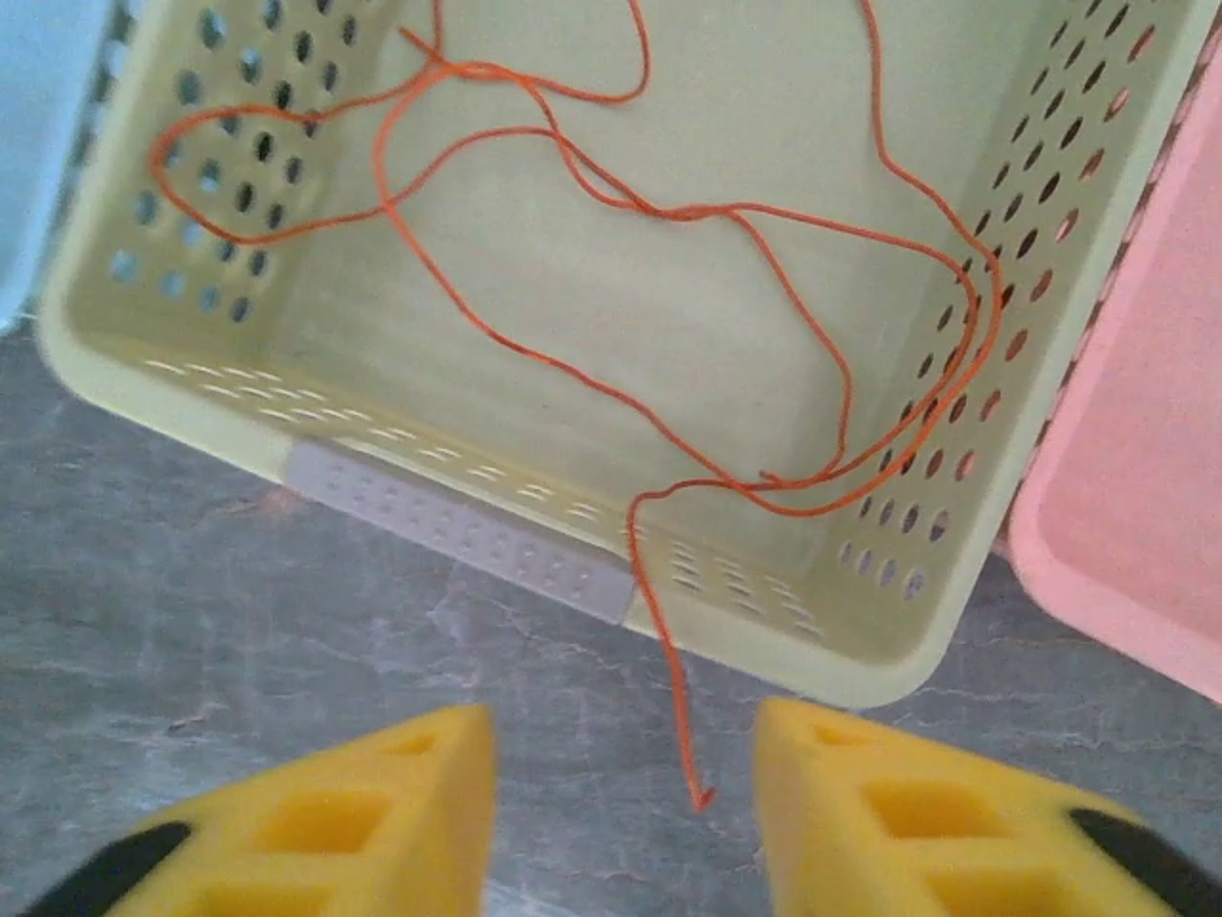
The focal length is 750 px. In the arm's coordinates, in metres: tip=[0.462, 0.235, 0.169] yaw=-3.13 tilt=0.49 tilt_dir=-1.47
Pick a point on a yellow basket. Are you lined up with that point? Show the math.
Yellow basket: at (478, 526)
Spot straight below the gripper: (635, 631)
Gap right in the picture ≈ -0.033 m
Gap up in the picture ≈ 0.022 m
Picture right, in the arm's axes = (cos(yaw), sin(yaw)) = (cos(-3.13), sin(-3.13)) = (-1.000, -0.012)
Picture up, in the arm's axes = (-sin(yaw), cos(yaw)) = (0.012, -1.000)
Move = gap right · picture right + gap up · picture up = -0.033 · (-1.000, -0.012) + 0.022 · (0.012, -1.000) = (0.033, -0.022) m
Target = tip + move = (0.462, 0.235) + (0.033, -0.022) = (0.495, 0.213) m
Distance to move = √(0.033² + (-0.022)²) = 0.040 m
Lined up (within 0.02 m)? 0.040 ≥ 0.02, so no
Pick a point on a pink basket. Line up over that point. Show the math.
Pink basket: at (1144, 518)
Spot straight below the gripper: (635, 631)
Gap right in the picture ≈ 0.158 m
Gap up in the picture ≈ 0.019 m
Picture right, in the arm's axes = (cos(yaw), sin(yaw)) = (cos(-3.13), sin(-3.13)) = (-1.000, -0.012)
Picture up, in the arm's axes = (-sin(yaw), cos(yaw)) = (0.012, -1.000)
Move = gap right · picture right + gap up · picture up = 0.158 · (-1.000, -0.012) + 0.019 · (0.012, -1.000) = (-0.158, -0.021) m
Target = tip + move = (0.462, 0.235) + (-0.158, -0.021) = (0.304, 0.214) m
Distance to move = √((-0.158)² + (-0.021)²) = 0.159 m
Lined up already (within 0.02 m)? 0.159 ≥ 0.02, so no
